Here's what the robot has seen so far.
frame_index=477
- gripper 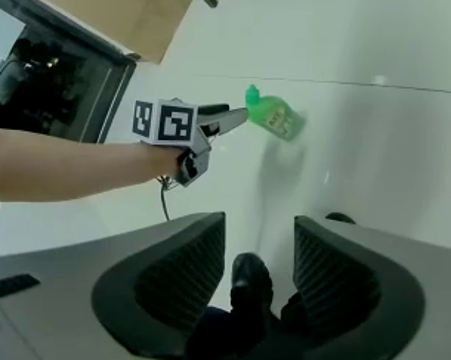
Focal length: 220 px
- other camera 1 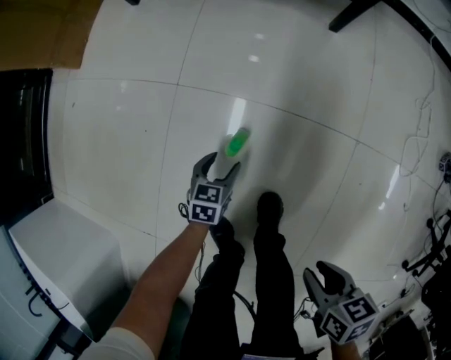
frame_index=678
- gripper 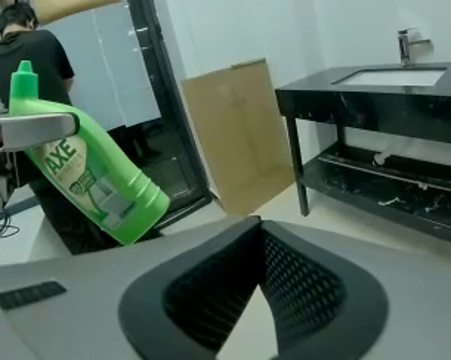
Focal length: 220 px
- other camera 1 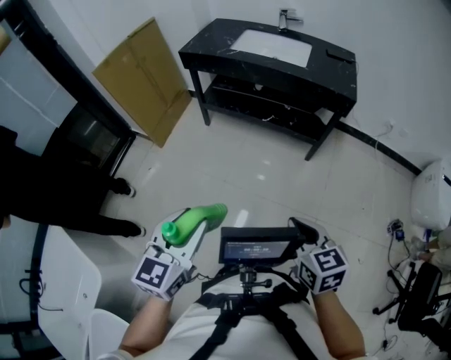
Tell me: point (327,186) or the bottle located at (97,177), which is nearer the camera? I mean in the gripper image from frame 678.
The bottle located at (97,177) is nearer.
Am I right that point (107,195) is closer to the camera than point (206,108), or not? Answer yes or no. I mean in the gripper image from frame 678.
yes
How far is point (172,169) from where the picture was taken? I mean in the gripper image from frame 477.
Maybe 389 millimetres.
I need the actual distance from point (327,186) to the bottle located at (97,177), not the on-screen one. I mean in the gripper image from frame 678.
I'd say 1018 millimetres.
